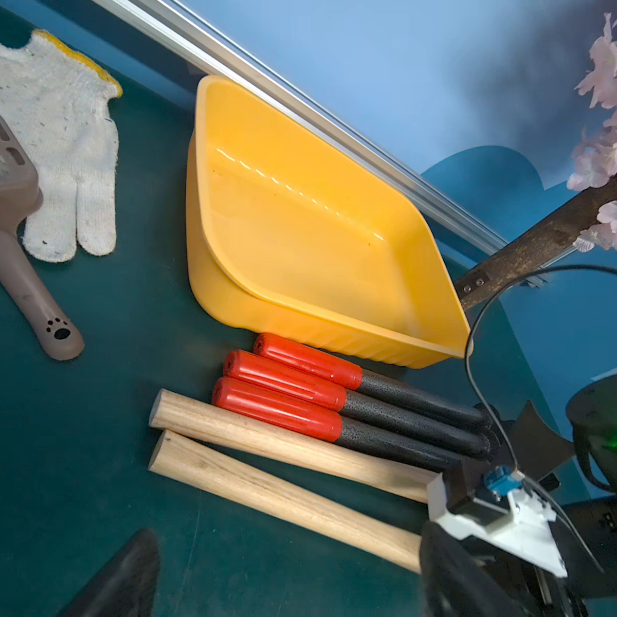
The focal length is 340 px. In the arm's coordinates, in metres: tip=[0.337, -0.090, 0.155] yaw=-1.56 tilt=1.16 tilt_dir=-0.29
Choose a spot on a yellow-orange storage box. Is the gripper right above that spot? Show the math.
Yellow-orange storage box: at (282, 315)
Where the gripper would land: (142, 559)
Offset right in the image ≈ 0.057 m
Offset up in the image ≈ 0.151 m
Image right, in the arm's axes = (cos(yaw), sin(yaw)) = (cos(-1.56), sin(-1.56)) = (0.011, -1.000)
Image up, in the arm's axes = (-sin(yaw), cos(yaw)) = (1.000, 0.011)
Move = offset right × image right + offset up × image up = 0.057 × (0.011, -1.000) + 0.151 × (1.000, 0.011) = (0.152, -0.055) m
New position = tip + move = (0.337, -0.090) + (0.152, -0.055) = (0.489, -0.145) m
Distance to move = √(0.152² + (-0.055)²) = 0.162 m
Lined up (within 0.02 m)? 0.162 ≥ 0.02, so no
